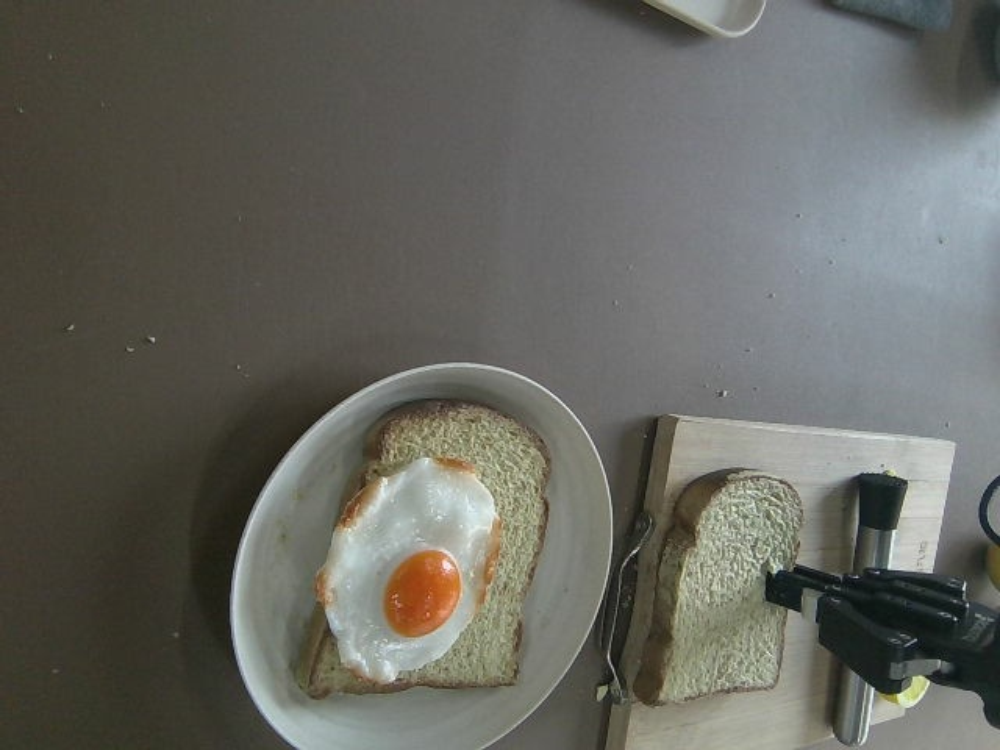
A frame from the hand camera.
**Give your best guess for how wide the egg is.**
3.5 inches.

